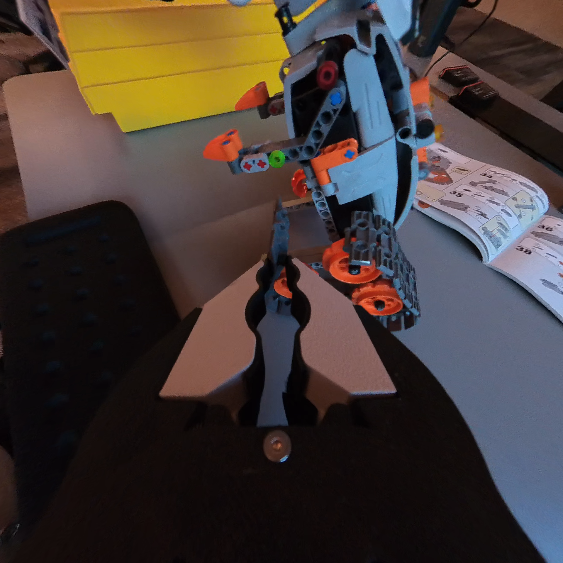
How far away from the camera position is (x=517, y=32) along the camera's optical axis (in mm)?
2894

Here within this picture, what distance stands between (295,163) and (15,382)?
11.81 inches

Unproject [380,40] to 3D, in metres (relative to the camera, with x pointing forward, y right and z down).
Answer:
(0.094, 0.039, -0.096)

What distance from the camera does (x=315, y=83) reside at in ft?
0.347

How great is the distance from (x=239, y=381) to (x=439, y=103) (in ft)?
1.696

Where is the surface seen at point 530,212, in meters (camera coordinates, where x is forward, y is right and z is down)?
(0.251, 0.264, -0.073)

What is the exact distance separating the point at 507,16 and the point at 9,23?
17.334ft

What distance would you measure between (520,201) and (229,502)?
1.180ft

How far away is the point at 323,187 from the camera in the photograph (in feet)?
0.420

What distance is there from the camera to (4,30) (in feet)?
5.699

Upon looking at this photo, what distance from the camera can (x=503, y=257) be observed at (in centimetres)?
23.4

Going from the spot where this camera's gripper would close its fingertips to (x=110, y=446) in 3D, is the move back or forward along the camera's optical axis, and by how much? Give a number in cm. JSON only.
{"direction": "back", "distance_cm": 10.0}

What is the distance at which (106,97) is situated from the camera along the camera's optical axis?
24.3cm

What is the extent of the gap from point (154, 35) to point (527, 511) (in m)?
0.463

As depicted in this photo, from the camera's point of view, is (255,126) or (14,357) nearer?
(14,357)

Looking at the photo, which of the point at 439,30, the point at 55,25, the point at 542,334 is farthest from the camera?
the point at 55,25

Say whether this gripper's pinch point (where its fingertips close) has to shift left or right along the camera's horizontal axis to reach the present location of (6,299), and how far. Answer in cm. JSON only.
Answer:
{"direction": "left", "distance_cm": 18.2}

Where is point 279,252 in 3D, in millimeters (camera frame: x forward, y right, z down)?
(140, -1, -17)

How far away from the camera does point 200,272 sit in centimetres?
20.3

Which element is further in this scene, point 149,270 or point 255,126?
point 255,126

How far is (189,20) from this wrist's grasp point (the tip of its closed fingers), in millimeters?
258

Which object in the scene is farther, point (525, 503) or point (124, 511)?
point (525, 503)

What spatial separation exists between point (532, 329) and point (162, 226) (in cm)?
34.0

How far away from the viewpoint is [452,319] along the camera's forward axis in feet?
0.660

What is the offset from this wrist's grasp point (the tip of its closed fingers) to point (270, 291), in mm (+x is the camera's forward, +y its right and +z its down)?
(13, -6, 20)

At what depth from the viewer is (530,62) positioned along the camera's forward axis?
2464 millimetres

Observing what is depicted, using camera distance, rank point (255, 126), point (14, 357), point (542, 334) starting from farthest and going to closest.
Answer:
point (255, 126) > point (542, 334) > point (14, 357)
